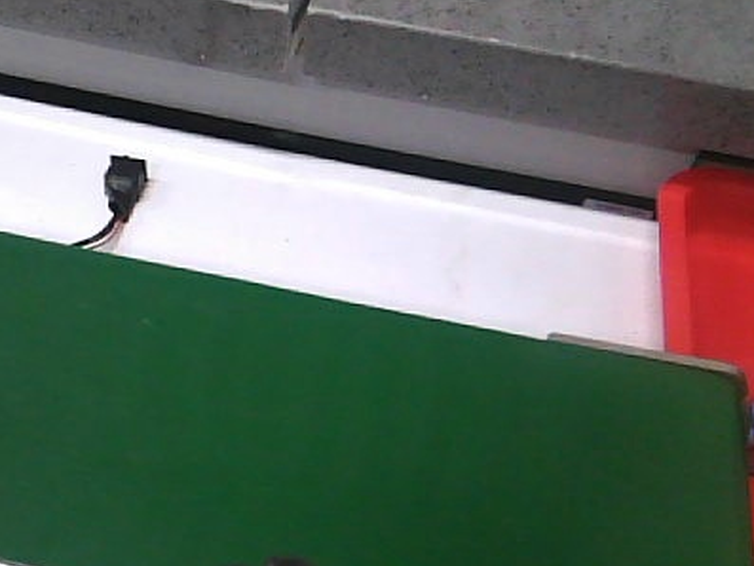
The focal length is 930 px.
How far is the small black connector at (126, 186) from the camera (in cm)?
51.5
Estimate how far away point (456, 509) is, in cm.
32.1
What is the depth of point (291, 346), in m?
0.363
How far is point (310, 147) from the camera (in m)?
0.539
